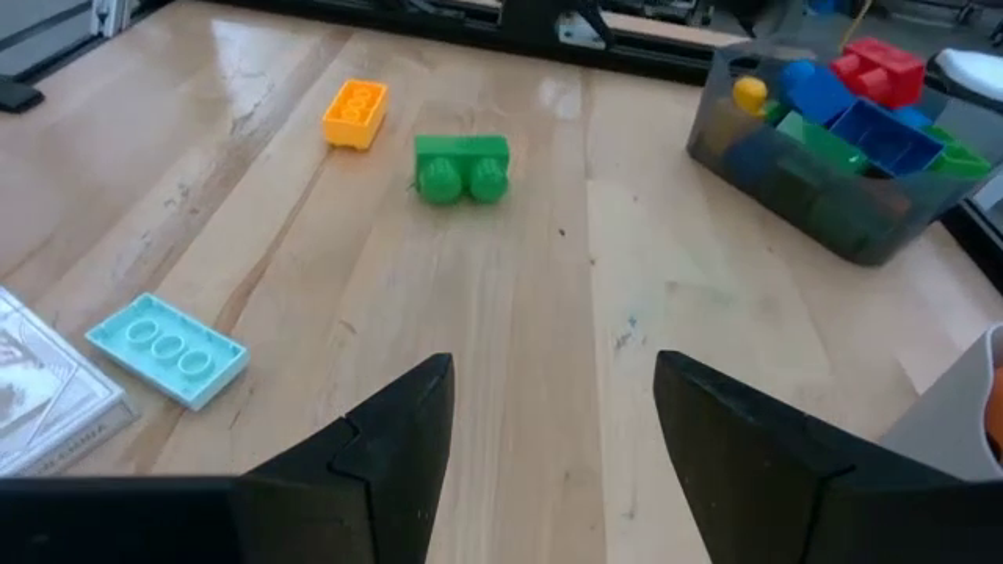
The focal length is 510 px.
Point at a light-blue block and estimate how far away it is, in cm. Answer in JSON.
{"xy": [179, 354], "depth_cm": 22.7}
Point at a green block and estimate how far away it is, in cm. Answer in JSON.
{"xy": [461, 162], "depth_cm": 33.3}
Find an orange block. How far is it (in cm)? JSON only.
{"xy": [356, 110], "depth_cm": 37.1}
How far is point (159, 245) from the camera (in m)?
0.283
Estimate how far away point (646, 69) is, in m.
0.531
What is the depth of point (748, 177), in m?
0.394
